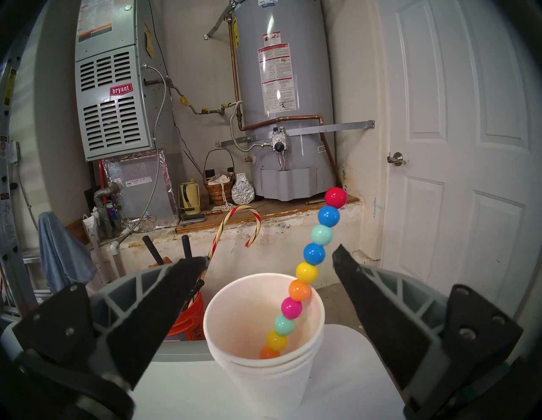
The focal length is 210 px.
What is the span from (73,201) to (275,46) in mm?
1514

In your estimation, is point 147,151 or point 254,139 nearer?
point 147,151

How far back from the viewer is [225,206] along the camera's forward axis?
1.334 meters

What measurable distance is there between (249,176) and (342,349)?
135.1 cm

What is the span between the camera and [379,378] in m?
0.183

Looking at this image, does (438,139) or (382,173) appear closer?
(438,139)

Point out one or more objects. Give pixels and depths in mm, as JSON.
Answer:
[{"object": "marker", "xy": [311, 272], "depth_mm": 162}, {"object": "white foam cup", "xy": [264, 366], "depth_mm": 111}]

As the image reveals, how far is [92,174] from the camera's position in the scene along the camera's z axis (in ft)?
4.043

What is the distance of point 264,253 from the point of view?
1.227 meters

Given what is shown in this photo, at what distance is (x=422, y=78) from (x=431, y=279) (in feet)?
3.020

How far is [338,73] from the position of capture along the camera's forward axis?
4.096 feet

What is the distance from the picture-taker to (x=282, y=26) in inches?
40.64

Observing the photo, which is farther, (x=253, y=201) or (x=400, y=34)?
(x=253, y=201)

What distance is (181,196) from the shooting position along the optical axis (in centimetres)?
128.3

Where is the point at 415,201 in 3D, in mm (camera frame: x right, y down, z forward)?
(714, -17, 933)

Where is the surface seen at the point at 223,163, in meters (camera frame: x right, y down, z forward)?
(-0.341, -0.319, 1.562)

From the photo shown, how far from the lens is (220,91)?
158.7cm

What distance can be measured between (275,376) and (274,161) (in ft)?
3.865
